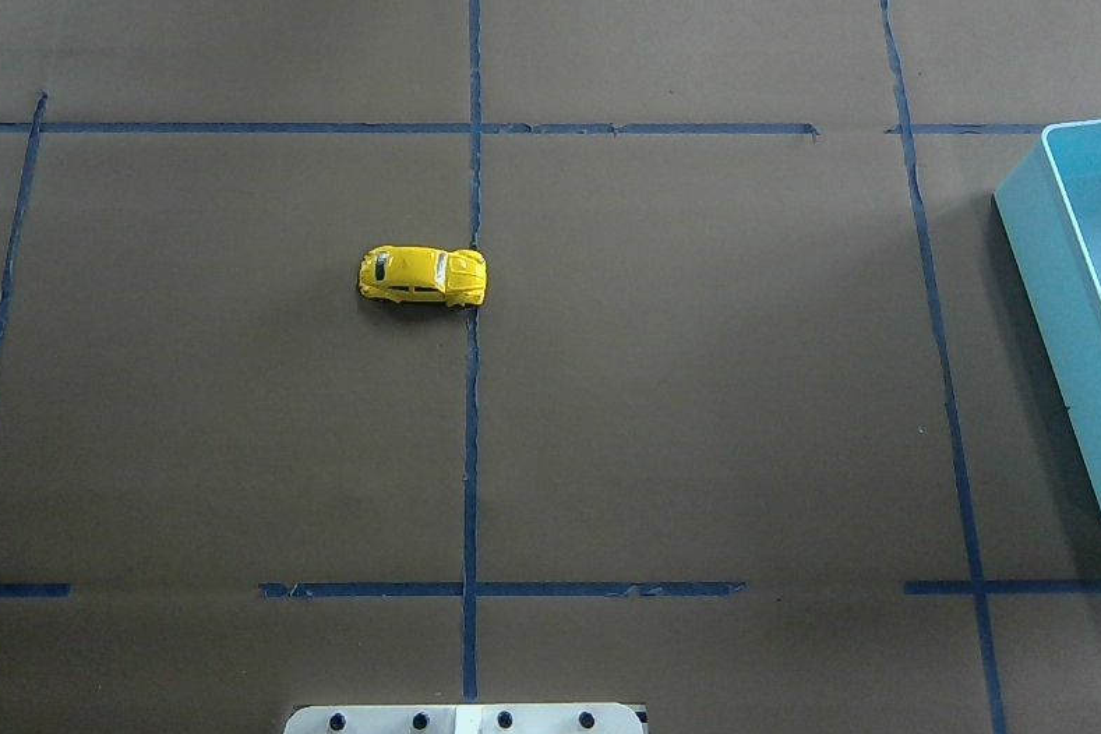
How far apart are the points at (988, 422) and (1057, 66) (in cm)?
36.1
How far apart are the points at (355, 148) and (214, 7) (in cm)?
20.5
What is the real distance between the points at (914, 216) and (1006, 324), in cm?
11.8
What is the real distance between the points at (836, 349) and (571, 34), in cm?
37.7
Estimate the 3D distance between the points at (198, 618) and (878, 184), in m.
0.68
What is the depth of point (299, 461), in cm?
79.0
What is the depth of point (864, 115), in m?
0.90
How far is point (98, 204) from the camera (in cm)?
86.5
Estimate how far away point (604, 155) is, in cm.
89.1
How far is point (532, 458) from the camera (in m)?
0.79
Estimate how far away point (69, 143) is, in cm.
89.1
